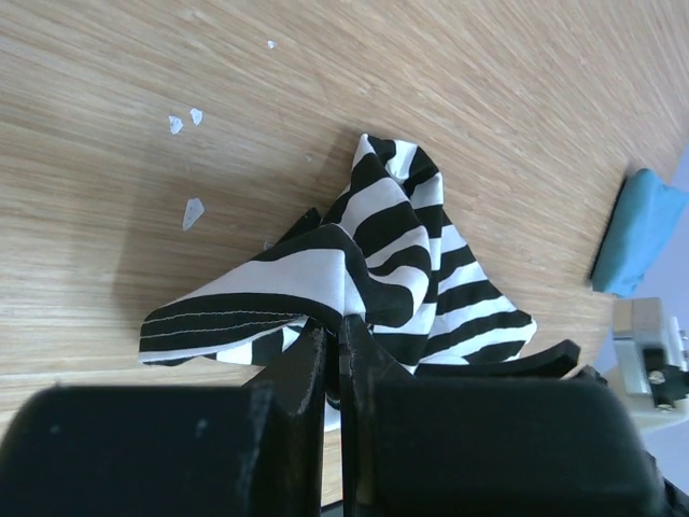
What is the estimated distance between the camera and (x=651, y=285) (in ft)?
2.366

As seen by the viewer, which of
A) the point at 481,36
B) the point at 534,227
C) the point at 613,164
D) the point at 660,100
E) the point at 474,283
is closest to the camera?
the point at 481,36

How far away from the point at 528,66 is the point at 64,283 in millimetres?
354

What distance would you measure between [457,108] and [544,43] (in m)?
0.117

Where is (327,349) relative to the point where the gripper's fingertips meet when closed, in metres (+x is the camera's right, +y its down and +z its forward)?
(-0.001, 0.003, -0.050)

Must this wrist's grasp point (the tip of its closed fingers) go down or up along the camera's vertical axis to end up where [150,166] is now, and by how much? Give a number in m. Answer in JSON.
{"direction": "up", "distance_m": 0.060}

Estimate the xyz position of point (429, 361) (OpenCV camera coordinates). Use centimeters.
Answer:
(6.7, 8.0, 33.8)

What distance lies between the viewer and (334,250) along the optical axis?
0.532 feet

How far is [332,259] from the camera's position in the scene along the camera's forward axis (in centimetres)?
15.8

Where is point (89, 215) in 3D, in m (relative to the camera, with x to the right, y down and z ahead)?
(-0.108, -0.019, 0.177)

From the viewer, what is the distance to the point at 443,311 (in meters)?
0.339

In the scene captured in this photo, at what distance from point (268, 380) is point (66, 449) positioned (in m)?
0.050

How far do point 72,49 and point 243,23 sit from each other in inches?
2.84

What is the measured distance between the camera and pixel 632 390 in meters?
0.213

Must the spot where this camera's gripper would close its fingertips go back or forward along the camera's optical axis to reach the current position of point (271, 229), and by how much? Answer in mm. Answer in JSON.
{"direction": "forward", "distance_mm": 86}

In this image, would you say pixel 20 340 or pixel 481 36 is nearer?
pixel 20 340

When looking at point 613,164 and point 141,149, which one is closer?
point 141,149

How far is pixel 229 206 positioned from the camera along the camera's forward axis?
0.216 metres

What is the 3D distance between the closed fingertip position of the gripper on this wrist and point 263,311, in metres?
0.027

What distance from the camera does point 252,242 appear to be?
0.231 m

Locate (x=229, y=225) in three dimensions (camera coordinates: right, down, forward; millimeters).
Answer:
(-60, -18, 219)

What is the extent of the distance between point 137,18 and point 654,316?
27.2cm

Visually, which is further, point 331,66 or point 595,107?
point 595,107

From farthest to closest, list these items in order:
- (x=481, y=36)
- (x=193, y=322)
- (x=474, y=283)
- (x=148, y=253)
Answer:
(x=474, y=283)
(x=481, y=36)
(x=148, y=253)
(x=193, y=322)

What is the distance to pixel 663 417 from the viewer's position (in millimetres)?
211

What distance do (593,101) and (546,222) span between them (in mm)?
131

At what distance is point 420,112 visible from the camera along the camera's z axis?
280 mm
